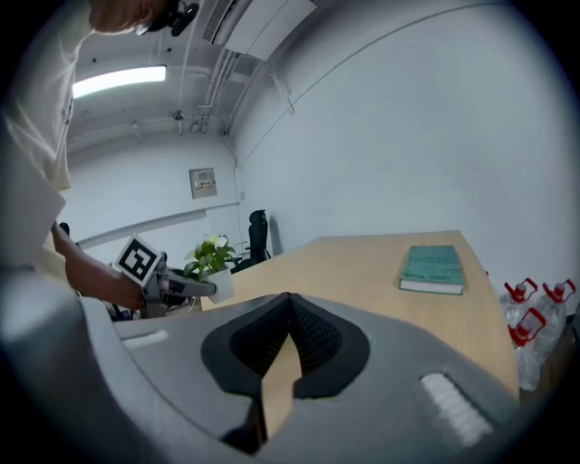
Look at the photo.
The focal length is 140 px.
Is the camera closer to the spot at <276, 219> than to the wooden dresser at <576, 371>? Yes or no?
wooden dresser not found
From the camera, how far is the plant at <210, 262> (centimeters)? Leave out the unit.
26
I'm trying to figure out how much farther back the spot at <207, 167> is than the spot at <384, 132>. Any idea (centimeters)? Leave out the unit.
154
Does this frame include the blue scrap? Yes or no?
no
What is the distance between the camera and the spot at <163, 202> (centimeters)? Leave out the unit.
181
